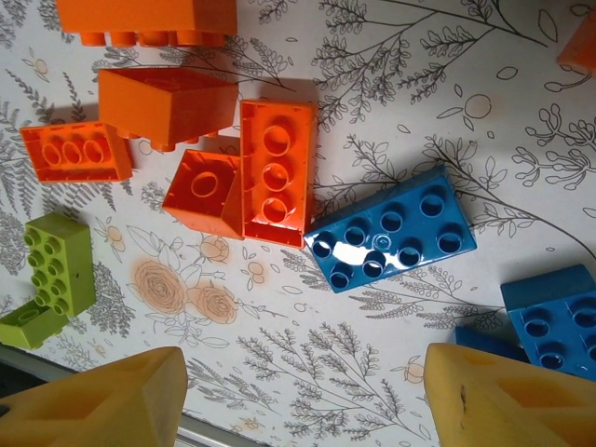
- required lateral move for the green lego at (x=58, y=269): left
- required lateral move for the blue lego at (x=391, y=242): right
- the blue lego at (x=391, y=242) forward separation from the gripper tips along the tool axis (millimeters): 60
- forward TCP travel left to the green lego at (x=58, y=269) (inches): 4.8
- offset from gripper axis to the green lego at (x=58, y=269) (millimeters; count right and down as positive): -151, 49
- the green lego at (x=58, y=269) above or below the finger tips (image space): above
